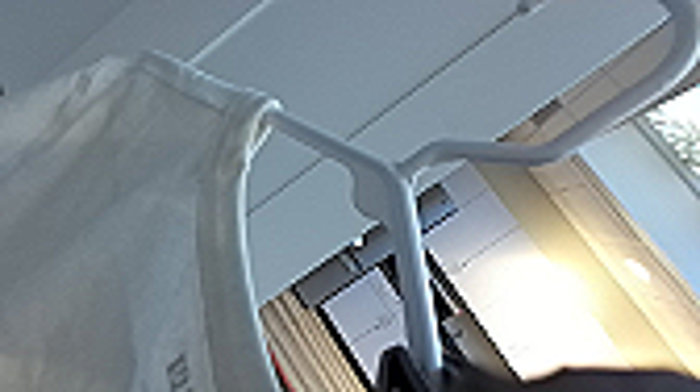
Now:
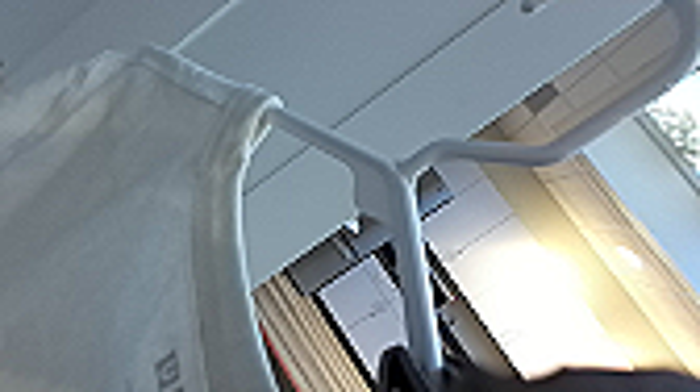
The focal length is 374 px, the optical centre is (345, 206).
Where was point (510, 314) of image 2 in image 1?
[516, 328]
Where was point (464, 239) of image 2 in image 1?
[468, 252]
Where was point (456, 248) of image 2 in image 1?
[460, 260]
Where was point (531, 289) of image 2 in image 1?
[537, 302]
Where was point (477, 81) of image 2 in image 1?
[469, 109]
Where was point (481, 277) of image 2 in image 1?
[486, 289]
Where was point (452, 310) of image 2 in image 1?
[456, 322]
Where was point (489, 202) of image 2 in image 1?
[494, 214]
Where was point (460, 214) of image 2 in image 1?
[464, 227]
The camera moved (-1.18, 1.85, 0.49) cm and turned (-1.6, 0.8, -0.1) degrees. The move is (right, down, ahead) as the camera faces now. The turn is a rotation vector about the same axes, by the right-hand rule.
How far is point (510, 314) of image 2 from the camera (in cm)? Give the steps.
Match in image 1: (516, 328)
Lens distortion: small
Corrected for the turn = (516, 328) rotated by (1.6, -0.8, 0.1) degrees = (508, 316)
Shift in x = 508 - 510 = -2 px, too small to triangulate
Depth by eye ≈ 366.3 cm
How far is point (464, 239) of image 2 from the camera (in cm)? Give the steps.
Match in image 1: (468, 252)
Lens distortion: small
Corrected for the turn = (468, 252) rotated by (1.6, -0.8, 0.1) degrees = (462, 241)
Shift in x = 462 - 464 = -2 px, too small to triangulate
Depth by eye ≈ 371.6 cm
